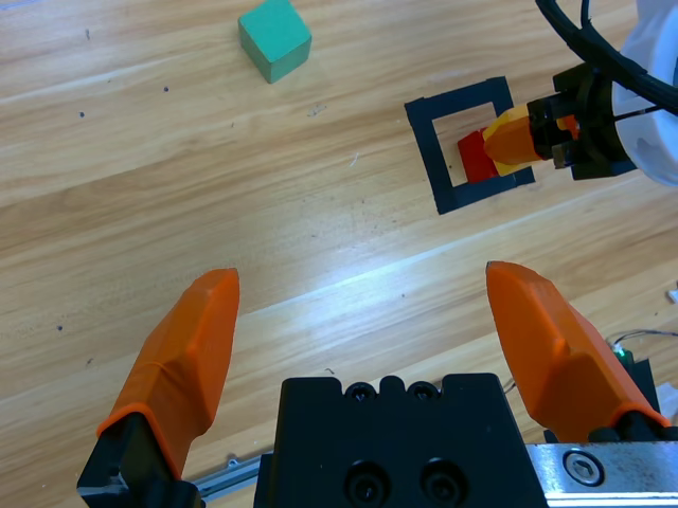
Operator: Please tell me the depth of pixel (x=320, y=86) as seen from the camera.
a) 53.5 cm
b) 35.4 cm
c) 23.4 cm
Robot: b)
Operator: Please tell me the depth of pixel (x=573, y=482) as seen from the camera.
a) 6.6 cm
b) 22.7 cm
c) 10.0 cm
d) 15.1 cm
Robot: a)
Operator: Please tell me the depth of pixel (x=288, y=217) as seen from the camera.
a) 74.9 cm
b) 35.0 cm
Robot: b)
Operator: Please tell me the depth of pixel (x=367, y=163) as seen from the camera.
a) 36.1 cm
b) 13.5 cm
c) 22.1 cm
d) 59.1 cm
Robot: a)
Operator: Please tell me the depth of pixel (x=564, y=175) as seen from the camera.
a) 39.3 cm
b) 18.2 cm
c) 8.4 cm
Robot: a)
